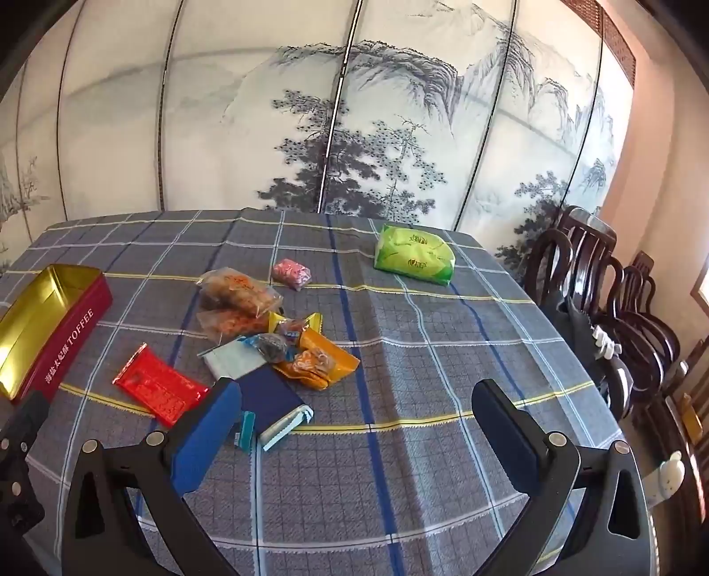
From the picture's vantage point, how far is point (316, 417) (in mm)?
238

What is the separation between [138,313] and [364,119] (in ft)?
2.224

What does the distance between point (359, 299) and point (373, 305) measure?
0.023 metres

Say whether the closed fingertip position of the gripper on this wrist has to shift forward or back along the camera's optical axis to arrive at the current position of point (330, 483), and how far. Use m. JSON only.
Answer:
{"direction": "forward", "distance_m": 0.061}

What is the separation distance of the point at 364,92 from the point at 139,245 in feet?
2.095

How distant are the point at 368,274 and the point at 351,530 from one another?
36.2cm

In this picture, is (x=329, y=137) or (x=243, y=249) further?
(x=329, y=137)

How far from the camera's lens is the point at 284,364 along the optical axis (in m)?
0.258

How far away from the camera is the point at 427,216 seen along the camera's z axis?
866 millimetres

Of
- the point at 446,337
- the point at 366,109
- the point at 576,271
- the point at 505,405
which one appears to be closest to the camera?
the point at 505,405

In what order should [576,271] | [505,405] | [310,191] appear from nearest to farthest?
[505,405] < [310,191] < [576,271]

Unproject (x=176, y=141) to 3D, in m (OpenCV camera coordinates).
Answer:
(-0.501, -0.443, 0.540)

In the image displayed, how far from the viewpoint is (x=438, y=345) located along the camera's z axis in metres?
0.347

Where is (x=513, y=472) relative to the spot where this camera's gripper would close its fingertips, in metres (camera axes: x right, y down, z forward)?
(0.049, 0.018, -0.067)

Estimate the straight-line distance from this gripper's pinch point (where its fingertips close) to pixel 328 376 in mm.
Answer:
124

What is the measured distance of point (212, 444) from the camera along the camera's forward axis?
75 millimetres

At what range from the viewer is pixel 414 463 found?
0.214m

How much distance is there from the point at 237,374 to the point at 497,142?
0.981 metres

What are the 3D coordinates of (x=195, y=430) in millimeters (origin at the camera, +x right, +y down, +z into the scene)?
(-50, 40, 67)

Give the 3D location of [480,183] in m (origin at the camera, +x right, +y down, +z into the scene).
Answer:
(0.437, -0.408, 0.822)

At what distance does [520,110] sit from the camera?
64.0cm

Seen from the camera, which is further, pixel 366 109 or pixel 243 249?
pixel 366 109

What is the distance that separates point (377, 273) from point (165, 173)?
2.271 feet

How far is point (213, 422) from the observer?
0.078 meters

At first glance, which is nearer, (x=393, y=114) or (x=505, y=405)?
(x=505, y=405)

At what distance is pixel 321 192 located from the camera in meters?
0.726

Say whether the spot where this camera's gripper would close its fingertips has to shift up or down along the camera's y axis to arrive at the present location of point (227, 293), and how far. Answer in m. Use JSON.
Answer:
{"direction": "up", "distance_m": 0.044}
